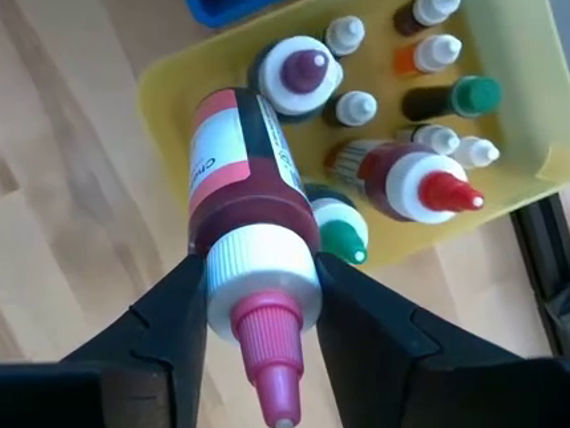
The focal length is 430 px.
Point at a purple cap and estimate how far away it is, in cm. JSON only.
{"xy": [304, 65], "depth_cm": 14.5}
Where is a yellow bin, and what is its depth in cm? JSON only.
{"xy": [502, 25], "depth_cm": 21.2}
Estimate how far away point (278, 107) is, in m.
0.160
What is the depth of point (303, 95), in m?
0.155
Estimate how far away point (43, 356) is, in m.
0.270
